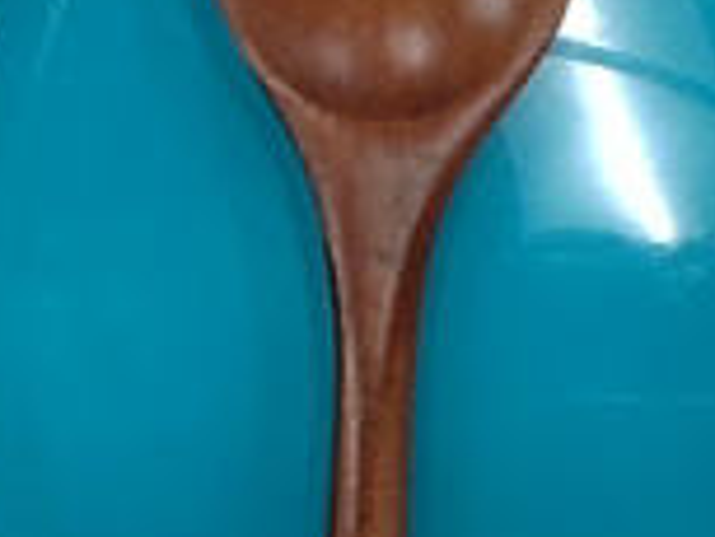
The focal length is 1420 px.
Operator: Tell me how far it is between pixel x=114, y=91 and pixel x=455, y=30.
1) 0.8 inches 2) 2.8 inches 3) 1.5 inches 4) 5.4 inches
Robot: 3
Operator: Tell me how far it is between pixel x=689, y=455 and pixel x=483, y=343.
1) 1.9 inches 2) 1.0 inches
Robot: 2
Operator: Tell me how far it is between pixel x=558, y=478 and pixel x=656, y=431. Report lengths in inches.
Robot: 0.5 inches.
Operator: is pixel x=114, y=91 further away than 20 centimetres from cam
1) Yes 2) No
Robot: 2
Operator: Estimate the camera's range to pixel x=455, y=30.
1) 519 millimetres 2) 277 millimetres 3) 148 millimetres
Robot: 3
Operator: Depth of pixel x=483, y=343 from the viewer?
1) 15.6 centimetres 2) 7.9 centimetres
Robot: 1
